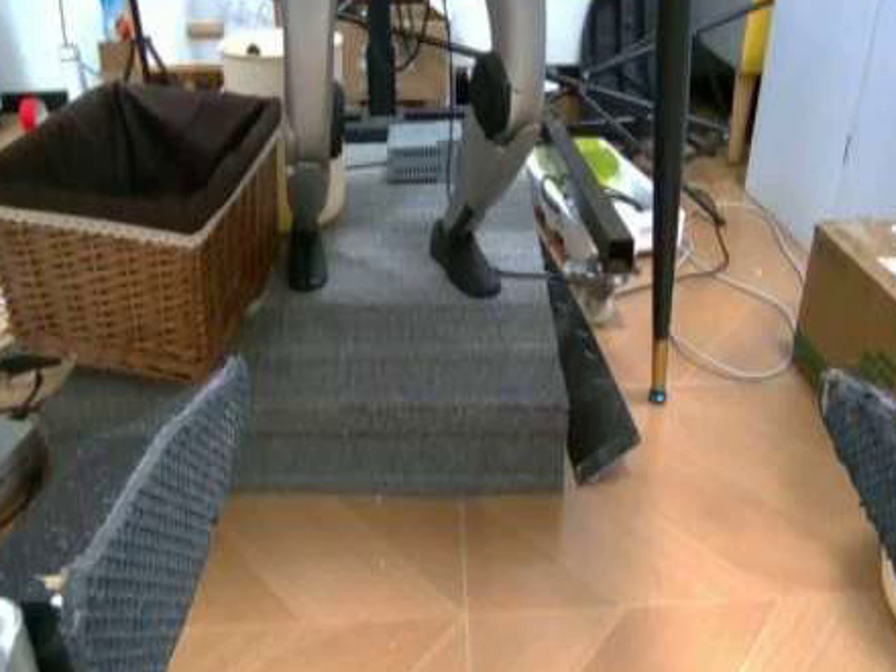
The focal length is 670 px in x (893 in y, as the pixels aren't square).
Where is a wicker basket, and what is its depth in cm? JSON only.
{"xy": [104, 296], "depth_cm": 97.8}
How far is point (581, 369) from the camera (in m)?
1.12
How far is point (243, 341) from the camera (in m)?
1.12
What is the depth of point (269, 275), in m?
1.30
